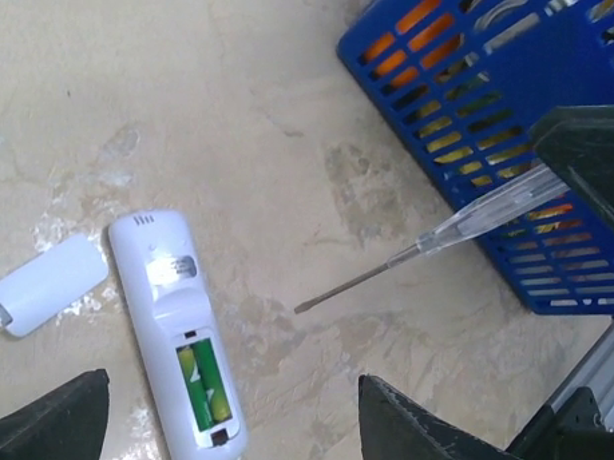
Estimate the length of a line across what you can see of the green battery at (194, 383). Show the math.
Real size: about 4.4 cm
Endpoints: (184, 346), (207, 429)
Apparent size = sqrt((207 - 184)^2 + (429 - 346)^2) = 86 px
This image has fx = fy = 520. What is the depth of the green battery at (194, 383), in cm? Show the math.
Depth = focal length * real size / apparent size = 520 * 4.4 / 86 = 26.6 cm
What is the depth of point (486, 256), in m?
0.49
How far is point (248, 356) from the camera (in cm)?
31.7
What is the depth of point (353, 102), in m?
0.41
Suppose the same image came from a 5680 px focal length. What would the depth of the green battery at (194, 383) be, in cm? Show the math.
Depth = focal length * real size / apparent size = 5680 * 4.4 / 86 = 290.6 cm
